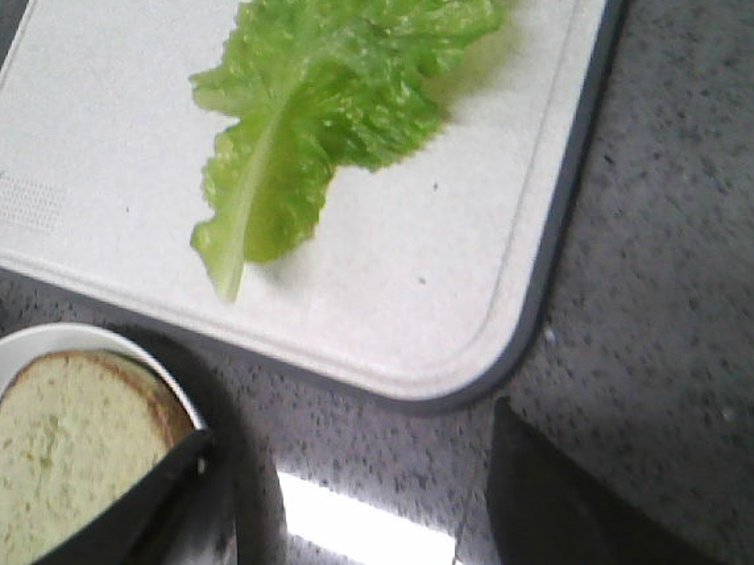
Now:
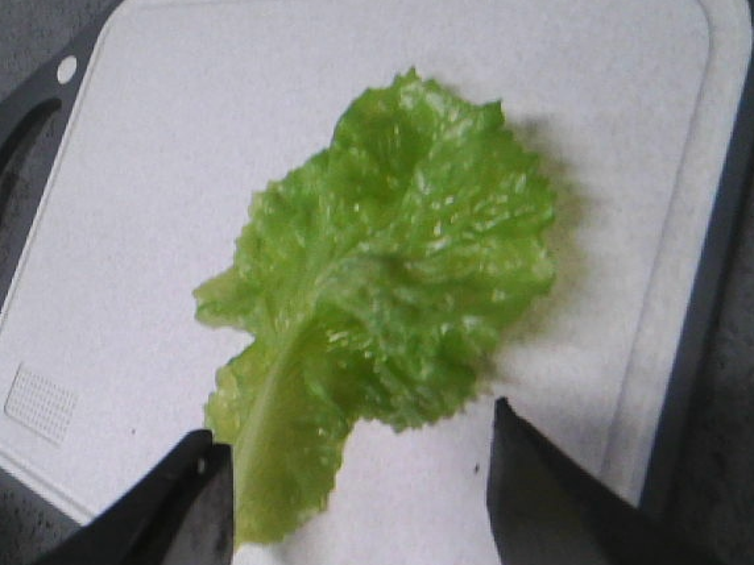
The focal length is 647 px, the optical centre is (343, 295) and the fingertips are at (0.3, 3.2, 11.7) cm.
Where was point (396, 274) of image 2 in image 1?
[379, 34]
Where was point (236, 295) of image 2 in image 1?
[227, 83]
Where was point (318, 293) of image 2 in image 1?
[309, 60]
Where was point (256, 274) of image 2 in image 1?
[246, 64]
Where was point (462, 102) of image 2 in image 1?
out of view
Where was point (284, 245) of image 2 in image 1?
[270, 41]
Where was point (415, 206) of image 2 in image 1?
out of view
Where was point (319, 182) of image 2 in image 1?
out of view
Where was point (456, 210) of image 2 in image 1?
out of view
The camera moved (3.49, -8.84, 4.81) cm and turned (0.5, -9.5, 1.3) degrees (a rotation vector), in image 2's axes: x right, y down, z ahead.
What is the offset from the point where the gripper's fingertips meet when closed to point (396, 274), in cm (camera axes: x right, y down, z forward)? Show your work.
Same point in image 1: (379, 34)
Lens distortion: small
With the camera's turn undone = (379, 34) rotated by (-0.5, 9.5, -1.3) degrees = (482, 33)
Shift in y = 33 − 274 = -241 px
Pixels from centre = 33 − 295 = -262 px
Depth = (focal length × move down − pixels from centre × move ahead) ÷ shift = (647 × (-8.84) − (-262) × 4.81) ÷ (-241) = (-5719.48 − (-1260.22)) ÷ (-241) = -4459.26 ÷ (-241) = 18.5 cm
Right of the camera = (x − centre x) × depth ÷ focal length = (396 − 343) × 18.5 ÷ 647 = 1.5 cm
Down from the camera = (y − centre y) × depth ÷ focal length = (274 − 295) × 18.5 ÷ 647 = -0.6 cm
Offset = (right, down, depth) − fingertips = (1.5, -0.6, 18.5) − (0.3, 3.2, 11.7) = (1.2, -3.8, 6.8) cm
Between the fingers? no
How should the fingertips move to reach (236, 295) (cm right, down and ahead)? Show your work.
Same point in image 1: (227, 83)
Lens distortion: small
With the camera's turn undone = (227, 83) rotated by (-0.5, 9.5, -1.3) degrees = (331, 94)
Shift in y = 94 − 295 = -201 px
Pixels from centre = 94 − 295 = -201 px
Depth = (focal length × move down − pixels from centre × move ahead) ÷ shift = (647 × (-8.84) − (-201) × 4.81) ÷ (-201) = (-5719.48 − (-966.81)) ÷ (-201) = -4752.67 ÷ (-201) = 23.6 cm
Right of the camera = (x − centre x) × depth ÷ focal length = (236 − 343) × 23.6 ÷ 647 = -3.9 cm
Down from the camera = (y − centre y) × depth ÷ focal length = (295 − 295) × 23.6 ÷ 647 = 0.0 cm
Offset = (right, down, depth) − fingertips = (-3.9, 0.0, 23.6) − (0.3, 3.2, 11.7) = (-4.2, -3.2, 11.9) cm
Between the fingers? no
